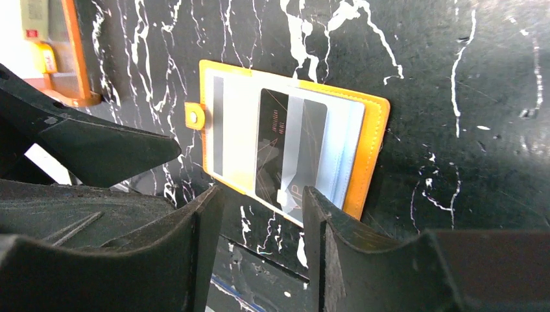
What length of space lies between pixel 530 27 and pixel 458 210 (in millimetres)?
84

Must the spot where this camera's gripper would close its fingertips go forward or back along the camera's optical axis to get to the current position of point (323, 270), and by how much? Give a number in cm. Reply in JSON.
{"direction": "back", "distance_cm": 6.1}

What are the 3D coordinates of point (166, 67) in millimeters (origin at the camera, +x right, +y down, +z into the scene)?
(-108, -89, 276)

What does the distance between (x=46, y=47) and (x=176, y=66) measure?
309 millimetres

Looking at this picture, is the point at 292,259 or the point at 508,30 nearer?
the point at 508,30

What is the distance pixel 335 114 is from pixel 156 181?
277 mm

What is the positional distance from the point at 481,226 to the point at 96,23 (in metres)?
0.436

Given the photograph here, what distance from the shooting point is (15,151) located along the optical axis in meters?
0.169

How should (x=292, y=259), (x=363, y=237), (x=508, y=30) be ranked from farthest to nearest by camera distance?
(x=292, y=259) → (x=508, y=30) → (x=363, y=237)

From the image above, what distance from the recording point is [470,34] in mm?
120

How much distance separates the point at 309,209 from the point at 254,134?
3.94 inches

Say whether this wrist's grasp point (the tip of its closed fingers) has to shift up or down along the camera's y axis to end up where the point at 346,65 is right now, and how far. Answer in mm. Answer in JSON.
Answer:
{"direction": "up", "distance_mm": 70}

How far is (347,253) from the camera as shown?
2.43 inches

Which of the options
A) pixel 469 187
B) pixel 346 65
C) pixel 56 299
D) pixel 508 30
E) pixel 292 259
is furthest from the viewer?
pixel 292 259

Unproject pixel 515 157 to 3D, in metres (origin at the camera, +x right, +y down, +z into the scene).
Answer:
(0.105, -0.001, 0.121)

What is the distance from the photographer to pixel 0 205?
117 millimetres

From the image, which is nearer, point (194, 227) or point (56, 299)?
point (56, 299)

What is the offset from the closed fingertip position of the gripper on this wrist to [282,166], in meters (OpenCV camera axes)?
(0.013, -0.012, 0.051)

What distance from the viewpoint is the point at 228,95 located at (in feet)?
0.706

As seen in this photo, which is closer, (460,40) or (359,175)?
(460,40)

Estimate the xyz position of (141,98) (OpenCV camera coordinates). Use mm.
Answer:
(-157, -70, 326)

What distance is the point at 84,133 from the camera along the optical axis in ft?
0.603

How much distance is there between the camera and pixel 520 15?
109 millimetres

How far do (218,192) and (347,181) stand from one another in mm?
78

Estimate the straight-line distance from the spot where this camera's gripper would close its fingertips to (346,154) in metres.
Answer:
0.056

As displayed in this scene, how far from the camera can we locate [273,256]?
249 millimetres

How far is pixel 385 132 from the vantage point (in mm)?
155
